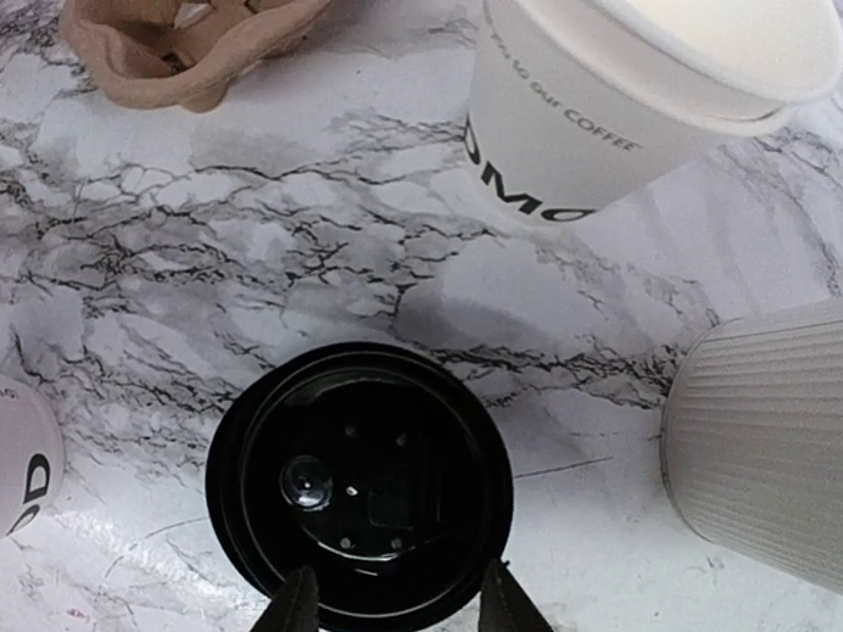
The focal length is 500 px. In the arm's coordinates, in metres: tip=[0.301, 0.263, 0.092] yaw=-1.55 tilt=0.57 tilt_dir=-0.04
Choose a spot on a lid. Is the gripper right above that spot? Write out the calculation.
Lid: at (358, 467)
Going straight down, the gripper lands at: (390, 528)
Gap right in the picture: about -0.010 m
Gap up in the picture: about 0.019 m
Picture right, in the arm's axes = (cos(yaw), sin(yaw)) = (cos(-1.55), sin(-1.55)) = (0.021, -1.000)
Picture up, in the arm's axes = (-sin(yaw), cos(yaw)) = (1.000, 0.021)
Move = gap right * picture right + gap up * picture up = -0.010 * (0.021, -1.000) + 0.019 * (1.000, 0.021) = (0.019, 0.010) m
Goal = tip + move = (0.301, 0.263) + (0.019, 0.010) = (0.320, 0.273) m
Distance to move = sqrt(0.019^2 + 0.010^2) = 0.021 m
Lined up (within 0.02 m)? 0.021 >= 0.02, so no
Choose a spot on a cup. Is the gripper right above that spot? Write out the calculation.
Cup: at (5, 445)
Going straight down, the gripper lands at: (390, 528)
Gap right in the picture: about -0.130 m
Gap up in the picture: about 0.023 m
Picture right, in the arm's axes = (cos(yaw), sin(yaw)) = (cos(-1.55), sin(-1.55)) = (0.021, -1.000)
Picture up, in the arm's axes = (-sin(yaw), cos(yaw)) = (1.000, 0.021)
Move = gap right * picture right + gap up * picture up = -0.130 * (0.021, -1.000) + 0.023 * (1.000, 0.021) = (0.020, 0.130) m
Goal = tip + move = (0.301, 0.263) + (0.020, 0.130) = (0.321, 0.393) m
Distance to move = sqrt(0.020^2 + 0.130^2) = 0.132 m
Lined up (within 0.02 m)? 0.132 >= 0.02, so no
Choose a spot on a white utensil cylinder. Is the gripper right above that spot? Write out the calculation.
White utensil cylinder: at (764, 420)
Going straight down, the gripper lands at: (390, 528)
Gap right in the picture: about 0.119 m
Gap up in the picture: about 0.029 m
Picture right, in the arm's axes = (cos(yaw), sin(yaw)) = (cos(-1.55), sin(-1.55)) = (0.021, -1.000)
Picture up, in the arm's axes = (-sin(yaw), cos(yaw)) = (1.000, 0.021)
Move = gap right * picture right + gap up * picture up = 0.119 * (0.021, -1.000) + 0.029 * (1.000, 0.021) = (0.031, -0.118) m
Goal = tip + move = (0.301, 0.263) + (0.031, -0.118) = (0.332, 0.145) m
Distance to move = sqrt(0.031^2 + (-0.118)^2) = 0.122 m
Lined up (within 0.02 m)? 0.122 >= 0.02, so no
